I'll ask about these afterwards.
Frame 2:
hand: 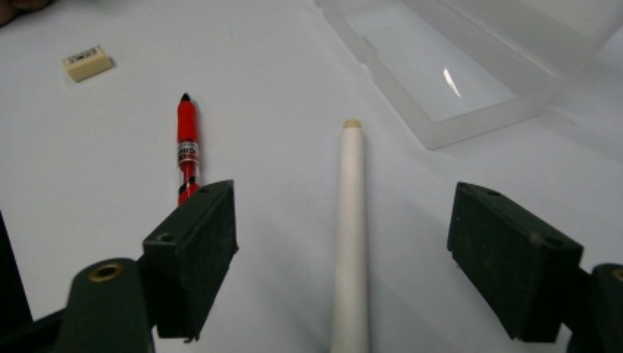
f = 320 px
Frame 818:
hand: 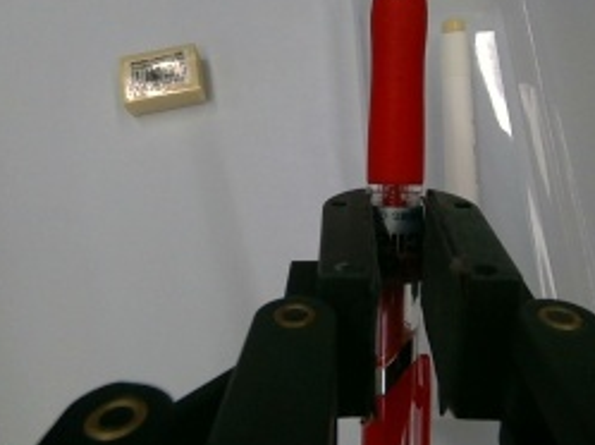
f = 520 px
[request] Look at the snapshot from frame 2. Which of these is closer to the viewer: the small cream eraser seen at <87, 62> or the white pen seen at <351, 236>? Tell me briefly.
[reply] The white pen, it seems.
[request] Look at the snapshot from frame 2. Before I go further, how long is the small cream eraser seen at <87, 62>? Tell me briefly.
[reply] I'd put the small cream eraser seen at <87, 62> at 3.4 centimeters.
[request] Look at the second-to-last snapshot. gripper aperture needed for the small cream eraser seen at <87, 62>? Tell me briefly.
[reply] The small cream eraser seen at <87, 62>: about 2.1 centimeters.
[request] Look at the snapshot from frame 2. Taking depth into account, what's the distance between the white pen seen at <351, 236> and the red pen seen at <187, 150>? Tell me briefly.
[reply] Close to 10.5 centimeters.
